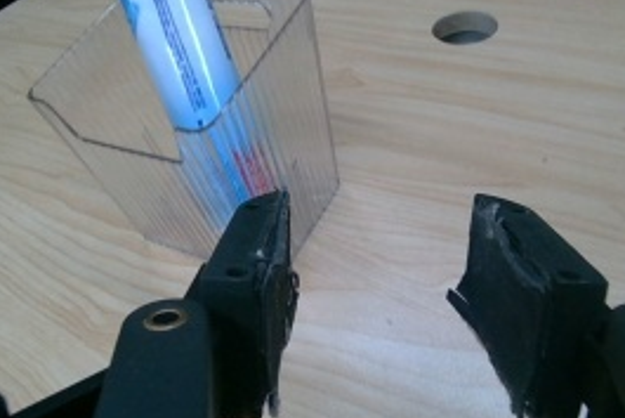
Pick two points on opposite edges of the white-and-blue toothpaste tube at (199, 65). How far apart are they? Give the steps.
Real span ≈ 3.3 cm
Edge pixels: (154, 83), (229, 55)
Span in the image = sqrt((229 - 154)^2 + (83 - 55)^2) = 80 px
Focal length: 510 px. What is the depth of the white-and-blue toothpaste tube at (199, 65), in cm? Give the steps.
Distance = focal length * real span / span in the image = 510 * 3.3 / 80 = 21.0 cm
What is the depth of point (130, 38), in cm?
27.0
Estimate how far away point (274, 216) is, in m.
0.10
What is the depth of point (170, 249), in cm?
29.7
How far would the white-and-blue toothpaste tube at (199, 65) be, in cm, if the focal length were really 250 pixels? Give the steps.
Distance = focal length * real span / span in the image = 250 * 3.3 / 80 = 10.3 cm
